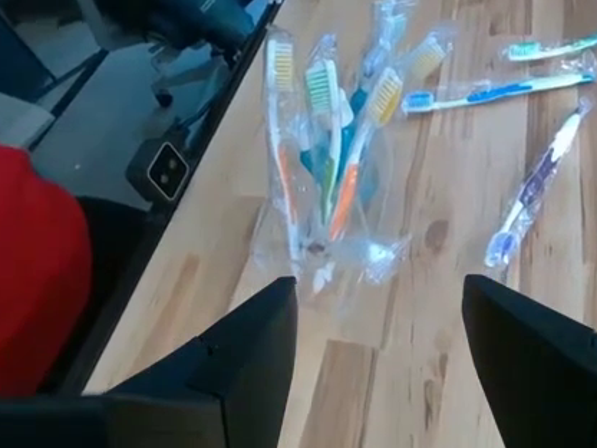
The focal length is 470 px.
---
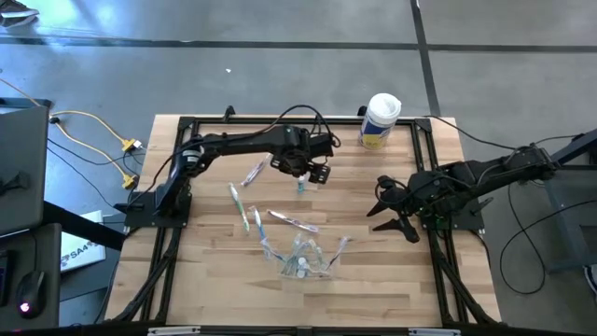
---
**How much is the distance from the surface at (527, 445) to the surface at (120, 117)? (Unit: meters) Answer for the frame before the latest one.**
2.09 metres

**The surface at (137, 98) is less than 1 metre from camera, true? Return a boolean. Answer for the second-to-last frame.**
False

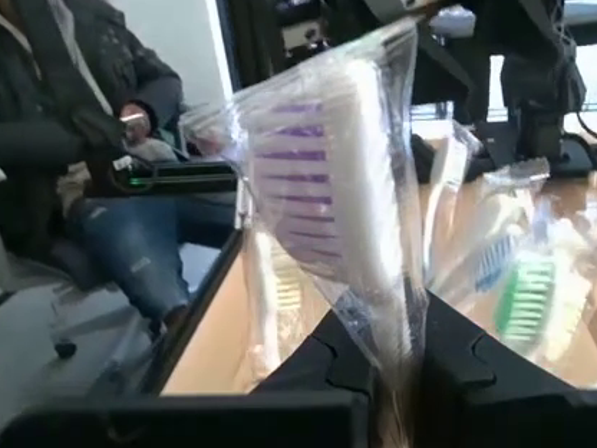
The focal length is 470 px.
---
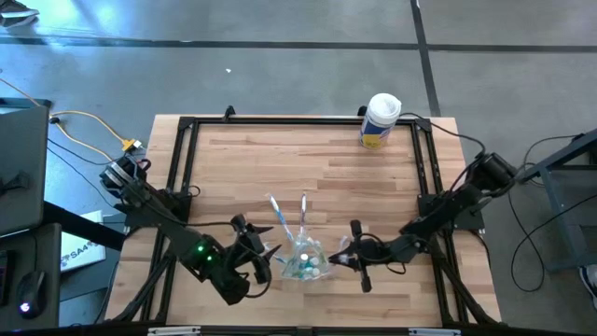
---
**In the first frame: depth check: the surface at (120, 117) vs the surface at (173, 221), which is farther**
The surface at (120, 117)

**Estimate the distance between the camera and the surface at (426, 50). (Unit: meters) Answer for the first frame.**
0.26 metres

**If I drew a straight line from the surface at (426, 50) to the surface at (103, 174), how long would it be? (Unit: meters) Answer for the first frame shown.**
1.73 metres

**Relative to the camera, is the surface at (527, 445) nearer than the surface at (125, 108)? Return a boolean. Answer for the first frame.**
True

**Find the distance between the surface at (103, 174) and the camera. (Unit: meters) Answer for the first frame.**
1.80 metres

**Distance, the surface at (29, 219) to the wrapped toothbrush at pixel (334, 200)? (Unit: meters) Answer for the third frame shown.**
1.32 metres

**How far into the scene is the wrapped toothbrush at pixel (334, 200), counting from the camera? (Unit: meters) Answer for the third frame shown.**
0.08 metres

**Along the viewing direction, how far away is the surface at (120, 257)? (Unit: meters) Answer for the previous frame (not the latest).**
1.09 metres

